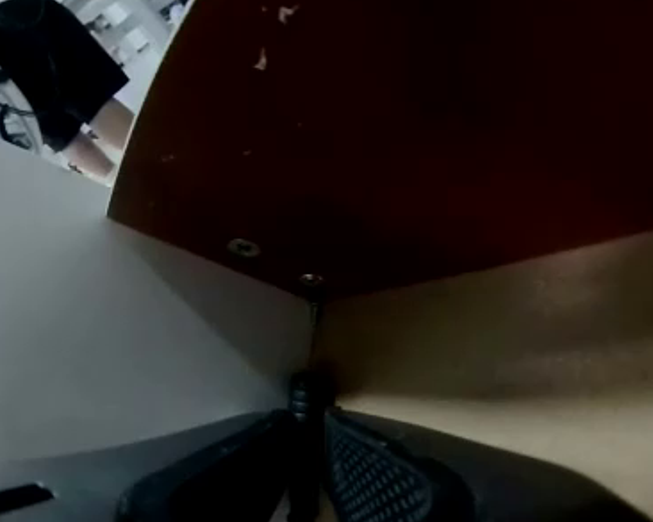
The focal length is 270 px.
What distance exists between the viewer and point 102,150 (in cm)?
84.7

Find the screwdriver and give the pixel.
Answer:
(300,494)

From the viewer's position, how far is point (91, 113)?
1.914 feet

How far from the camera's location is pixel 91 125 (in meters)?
0.613

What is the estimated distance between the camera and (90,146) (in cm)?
76.5
